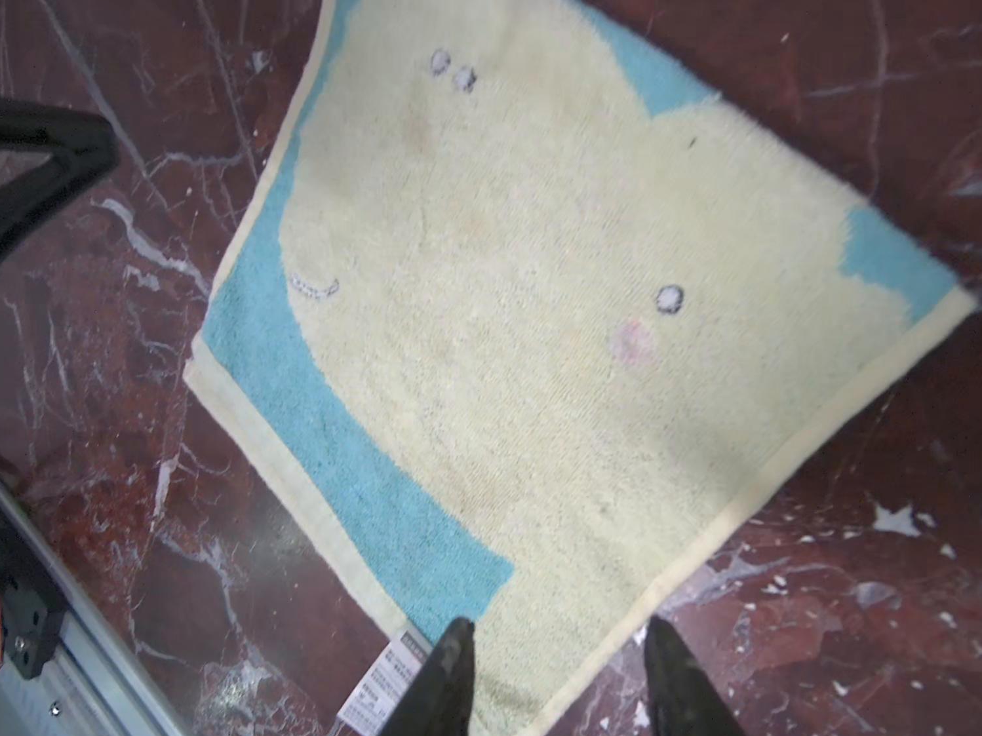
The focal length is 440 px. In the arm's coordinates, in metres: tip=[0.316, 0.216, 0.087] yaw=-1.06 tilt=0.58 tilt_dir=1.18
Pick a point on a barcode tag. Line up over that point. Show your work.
Barcode tag: pixel (380, 689)
Spot straight below the gripper: (621, 531)
Error right in the picture ≈ -0.119 m
Error up in the picture ≈ -0.089 m
Picture right, in the arm's axes = (cos(yaw), sin(yaw)) = (cos(-1.06), sin(-1.06)) = (0.489, -0.872)
Picture up, in the arm's axes = (-sin(yaw), cos(yaw)) = (0.872, 0.489)
Move = error right × picture right + error up × picture up = -0.119 × (0.489, -0.872) + (-0.089) × (0.872, 0.489) = (-0.136, 0.060) m
Goal = tip + move = (0.316, 0.216) + (-0.136, 0.060) = (0.180, 0.276) m
Length of the move = √((-0.136)² + 0.060²) = 0.149 m
Lined up to begin with (within 0.02 m)? 0.149 ≥ 0.02, so no
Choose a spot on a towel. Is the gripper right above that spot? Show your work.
Towel: pixel (554, 310)
Spot straight below the gripper: (621, 531)
Error right in the picture ≈ -0.026 m
Error up in the picture ≈ 0.075 m
Picture right, in the arm's axes = (cos(yaw), sin(yaw)) = (cos(-1.06), sin(-1.06)) = (0.489, -0.872)
Picture up, in the arm's axes = (-sin(yaw), cos(yaw)) = (0.872, 0.489)
Move = error right × picture right + error up × picture up = -0.026 × (0.489, -0.872) + 0.075 × (0.872, 0.489) = (0.053, 0.059) m
Goal = tip + move = (0.316, 0.216) + (0.053, 0.059) = (0.369, 0.275) m
Length of the move = √(0.053² + 0.059²) = 0.079 m
Lined up (within 0.02 m)? 0.079 ≥ 0.02, so no
